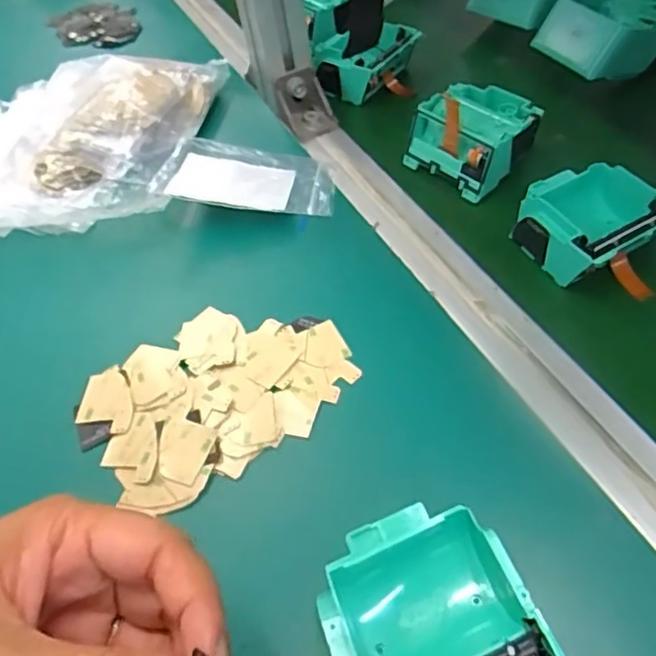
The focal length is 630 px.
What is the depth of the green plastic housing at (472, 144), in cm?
45.7
